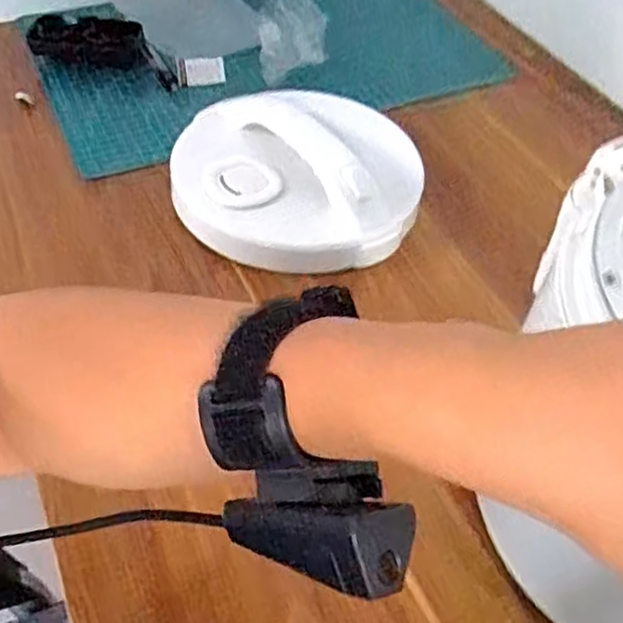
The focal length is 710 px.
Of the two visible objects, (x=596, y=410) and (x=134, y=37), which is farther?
(x=134, y=37)

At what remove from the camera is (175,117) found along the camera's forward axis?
27.20 inches

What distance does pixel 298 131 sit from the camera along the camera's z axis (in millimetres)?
585

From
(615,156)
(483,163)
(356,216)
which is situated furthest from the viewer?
(483,163)

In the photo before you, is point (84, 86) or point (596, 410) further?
point (84, 86)

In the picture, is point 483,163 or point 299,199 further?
point 483,163

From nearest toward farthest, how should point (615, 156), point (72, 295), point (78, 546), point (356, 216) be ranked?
point (72, 295) → point (615, 156) → point (78, 546) → point (356, 216)

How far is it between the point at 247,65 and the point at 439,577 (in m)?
0.54

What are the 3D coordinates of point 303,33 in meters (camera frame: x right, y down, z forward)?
(-0.008, -0.280, 0.731)

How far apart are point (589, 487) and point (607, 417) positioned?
0.02 meters

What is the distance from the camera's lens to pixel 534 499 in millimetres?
183

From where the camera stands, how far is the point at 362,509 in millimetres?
237

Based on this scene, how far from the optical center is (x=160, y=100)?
687 mm

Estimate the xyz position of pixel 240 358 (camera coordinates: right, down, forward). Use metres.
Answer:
(-0.023, 0.015, 0.231)

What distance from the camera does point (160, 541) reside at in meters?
0.38

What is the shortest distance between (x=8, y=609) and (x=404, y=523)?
0.41m

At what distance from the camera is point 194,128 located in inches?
23.50

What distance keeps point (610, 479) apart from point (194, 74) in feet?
2.00

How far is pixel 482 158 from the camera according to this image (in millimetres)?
664

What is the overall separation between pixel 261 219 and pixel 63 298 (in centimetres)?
26.4

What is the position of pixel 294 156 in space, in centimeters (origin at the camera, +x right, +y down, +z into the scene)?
(-1.4, -12.1, 56.6)

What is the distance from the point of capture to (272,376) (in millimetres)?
222

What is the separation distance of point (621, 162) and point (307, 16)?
48.9cm
